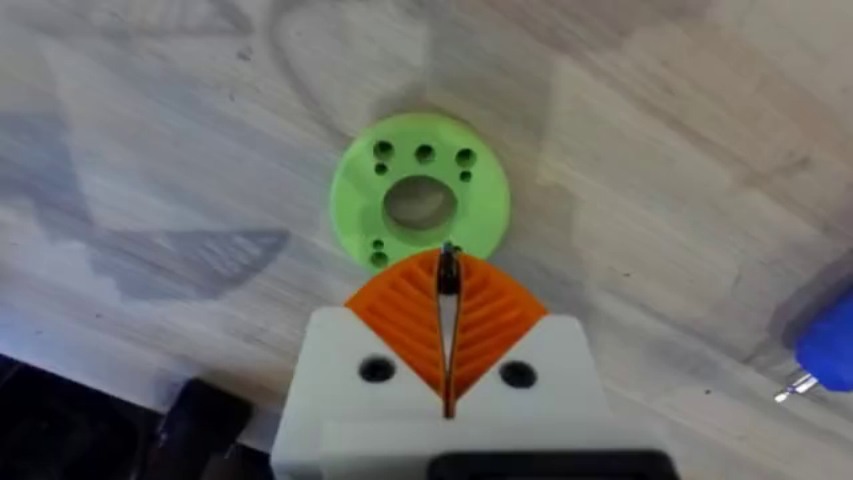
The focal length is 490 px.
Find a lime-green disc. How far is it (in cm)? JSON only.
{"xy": [416, 146], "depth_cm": 22.3}
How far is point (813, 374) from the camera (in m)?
0.276
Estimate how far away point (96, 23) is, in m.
0.217
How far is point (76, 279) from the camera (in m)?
0.280
